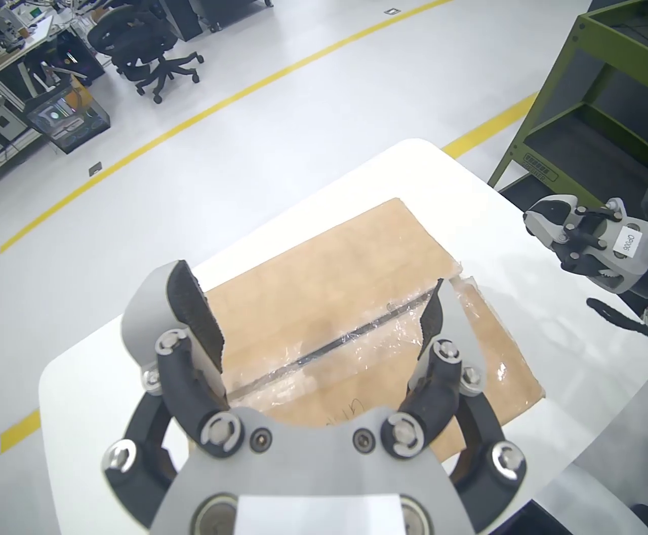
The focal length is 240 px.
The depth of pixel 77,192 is 1.66 m.
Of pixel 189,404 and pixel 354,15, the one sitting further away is pixel 354,15.
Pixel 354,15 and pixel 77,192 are 2.74 m apart.
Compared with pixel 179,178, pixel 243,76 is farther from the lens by 0.36 m.
